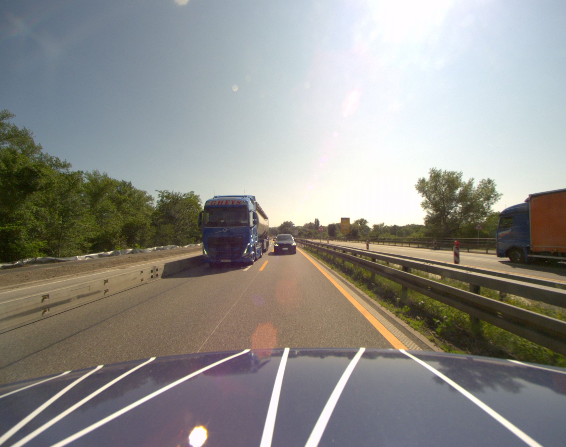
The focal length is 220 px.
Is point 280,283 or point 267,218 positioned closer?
point 280,283

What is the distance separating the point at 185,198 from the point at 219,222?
30.2 meters

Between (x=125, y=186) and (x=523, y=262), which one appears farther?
(x=125, y=186)

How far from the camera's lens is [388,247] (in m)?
32.9

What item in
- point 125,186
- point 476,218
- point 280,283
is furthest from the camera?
point 125,186

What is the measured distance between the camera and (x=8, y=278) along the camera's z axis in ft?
29.1

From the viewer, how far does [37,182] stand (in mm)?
13813

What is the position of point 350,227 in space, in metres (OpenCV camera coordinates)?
(23.60, 1.75, 77.12)

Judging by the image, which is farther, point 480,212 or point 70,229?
point 480,212

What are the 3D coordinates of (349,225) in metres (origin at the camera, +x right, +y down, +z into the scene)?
(21.93, 0.85, 72.99)

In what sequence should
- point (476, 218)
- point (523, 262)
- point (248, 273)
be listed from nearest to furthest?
point (248, 273)
point (523, 262)
point (476, 218)

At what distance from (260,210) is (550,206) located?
16863mm

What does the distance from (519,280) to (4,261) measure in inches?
1039

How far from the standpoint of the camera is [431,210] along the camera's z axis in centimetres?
3291

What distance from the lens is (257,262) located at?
46.2 ft

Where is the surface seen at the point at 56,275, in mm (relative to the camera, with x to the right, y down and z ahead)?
(-9889, 2317, 9827)

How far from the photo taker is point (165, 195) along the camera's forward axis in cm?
3840

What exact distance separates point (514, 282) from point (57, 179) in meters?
27.4

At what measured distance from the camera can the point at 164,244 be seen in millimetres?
31411

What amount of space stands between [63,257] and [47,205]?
4.08 metres

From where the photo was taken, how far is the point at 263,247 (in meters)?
17.9

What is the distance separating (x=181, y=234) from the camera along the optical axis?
35.0 metres

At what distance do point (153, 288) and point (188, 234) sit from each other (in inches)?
1195
